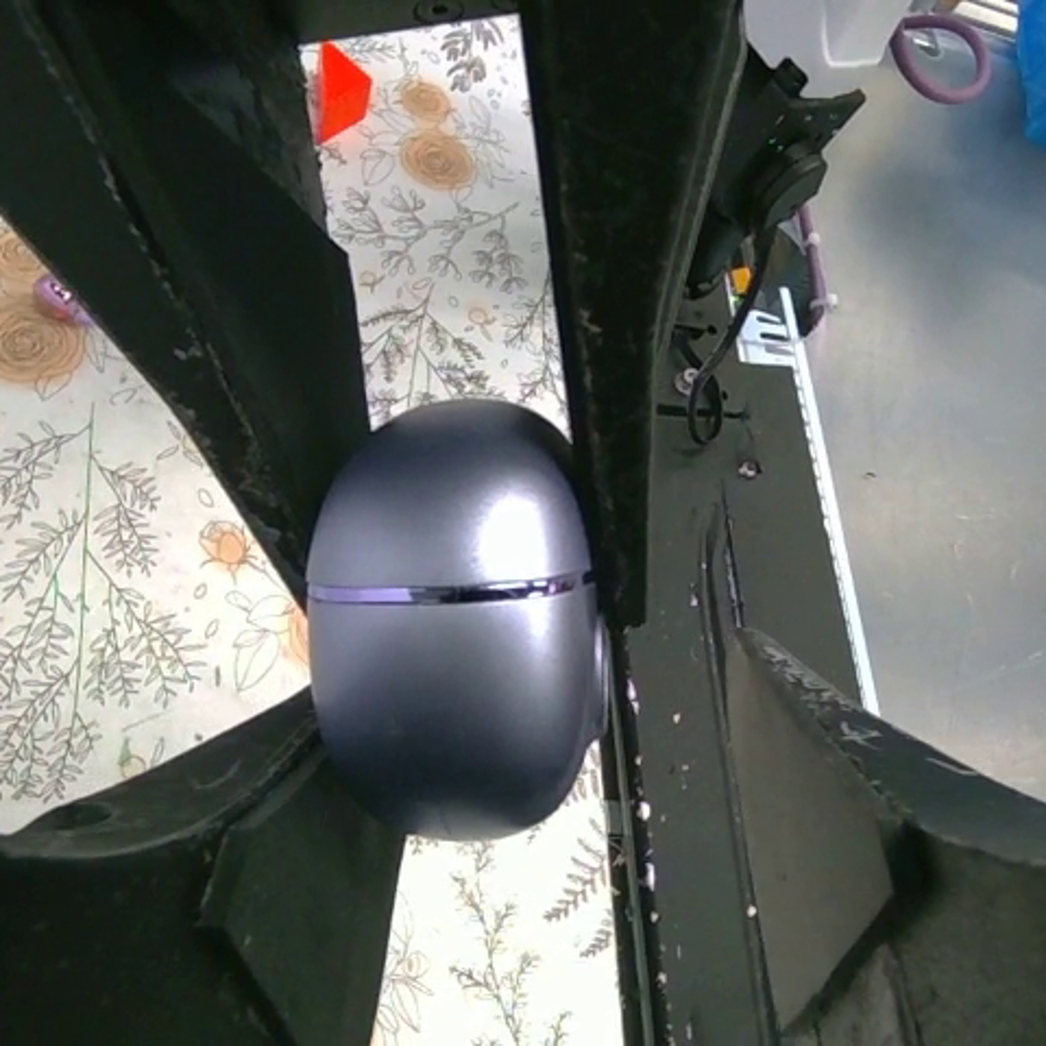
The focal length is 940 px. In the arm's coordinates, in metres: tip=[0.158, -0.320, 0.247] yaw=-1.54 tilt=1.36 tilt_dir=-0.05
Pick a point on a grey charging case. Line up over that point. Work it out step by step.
Grey charging case: pixel (458, 652)
Spot straight below the gripper: (370, 854)
Error right in the picture ~ -0.030 m, ignoring height (the point only appears right of the landing spot because of the viewpoint)
Error up in the picture ~ -0.022 m, ignoring height (the point only appears above the landing spot because of the viewpoint)
Picture right, in the arm's axes = (cos(yaw), sin(yaw)) = (cos(-1.54), sin(-1.54)) = (0.031, -1.000)
Picture up, in the arm's axes = (-sin(yaw), cos(yaw)) = (1.000, 0.031)
Move = error right * picture right + error up * picture up = -0.030 * (0.031, -1.000) + (-0.022) * (1.000, 0.031) = (-0.023, 0.029) m
Goal = tip + move = (0.158, -0.320) + (-0.023, 0.029) = (0.135, -0.291) m
Distance to move = sqrt((-0.023)**2 + 0.029**2) = 0.037 m
Lined up before the move (within 0.02 m)? 0.037 >= 0.02, so no
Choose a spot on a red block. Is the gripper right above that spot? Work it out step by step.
Red block: pixel (343, 81)
Spot straight below the gripper: (370, 854)
Error right in the picture ~ -0.055 m
Error up in the picture ~ 0.355 m
Picture right, in the arm's axes = (cos(yaw), sin(yaw)) = (cos(-1.54), sin(-1.54)) = (0.031, -1.000)
Picture up, in the arm's axes = (-sin(yaw), cos(yaw)) = (1.000, 0.031)
Move = error right * picture right + error up * picture up = -0.055 * (0.031, -1.000) + 0.355 * (1.000, 0.031) = (0.353, 0.066) m
Goal = tip + move = (0.158, -0.320) + (0.353, 0.066) = (0.511, -0.254) m
Distance to move = sqrt(0.353**2 + 0.066**2) = 0.359 m
Lined up (within 0.02 m)? 0.359 >= 0.02, so no
